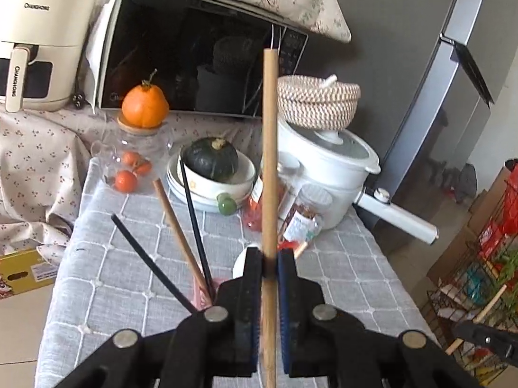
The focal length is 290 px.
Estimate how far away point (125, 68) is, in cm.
45.2
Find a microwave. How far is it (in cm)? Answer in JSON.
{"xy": [201, 42], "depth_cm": 51.2}
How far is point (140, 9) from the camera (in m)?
0.40
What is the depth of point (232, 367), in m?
0.07
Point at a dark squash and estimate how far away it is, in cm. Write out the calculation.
Position in the image: (211, 158)
Opposite edges: (192, 142), (234, 174)
Size in the image = sqrt((234 - 192)**2 + (174 - 142)**2) = 53 px
Actual size ~ 9.7 cm
Distance = focal length * actual size / size in the image = 290 * 9.7 / 53 = 53.1 cm
